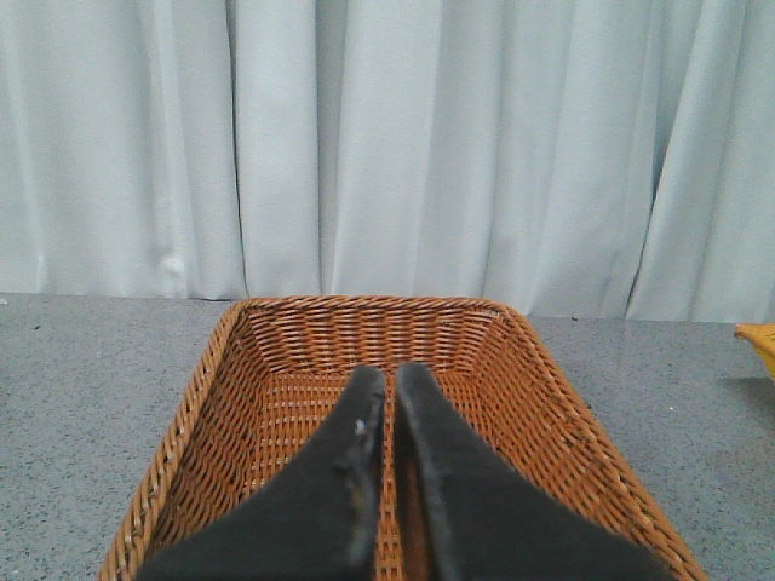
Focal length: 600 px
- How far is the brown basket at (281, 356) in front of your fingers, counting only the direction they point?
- approximately 343 millimetres
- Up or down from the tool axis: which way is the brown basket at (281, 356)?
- down
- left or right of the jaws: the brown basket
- left
